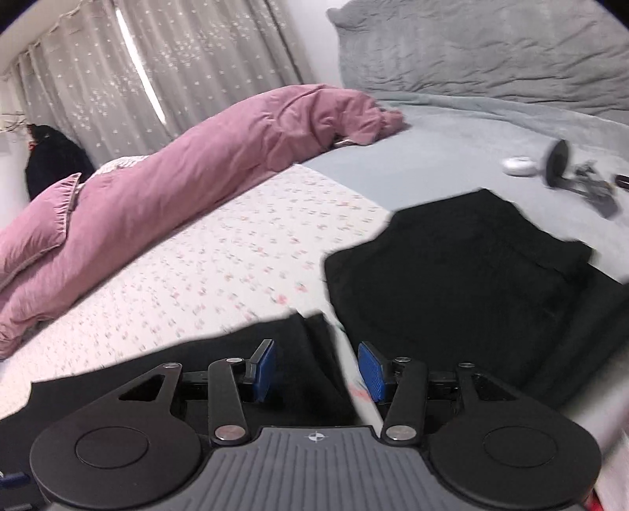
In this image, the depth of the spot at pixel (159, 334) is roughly 350 mm.
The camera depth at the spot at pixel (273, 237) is 453 mm.
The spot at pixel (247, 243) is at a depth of 468 mm.
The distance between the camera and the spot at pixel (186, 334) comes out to 328 mm.
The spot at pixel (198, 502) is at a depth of 35 mm.
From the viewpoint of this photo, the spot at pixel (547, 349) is 141 mm away.
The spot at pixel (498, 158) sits 419 mm from the camera.
